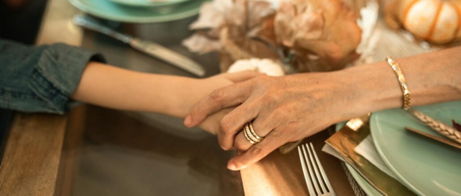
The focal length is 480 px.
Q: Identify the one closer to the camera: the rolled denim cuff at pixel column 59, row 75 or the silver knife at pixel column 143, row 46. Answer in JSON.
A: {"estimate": "rolled denim cuff"}
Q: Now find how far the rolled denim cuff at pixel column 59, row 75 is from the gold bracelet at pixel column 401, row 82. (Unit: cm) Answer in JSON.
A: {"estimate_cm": 38.8}
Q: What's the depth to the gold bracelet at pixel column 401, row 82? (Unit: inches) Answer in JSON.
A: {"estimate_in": 20.4}
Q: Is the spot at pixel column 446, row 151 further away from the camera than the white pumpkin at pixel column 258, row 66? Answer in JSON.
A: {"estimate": false}
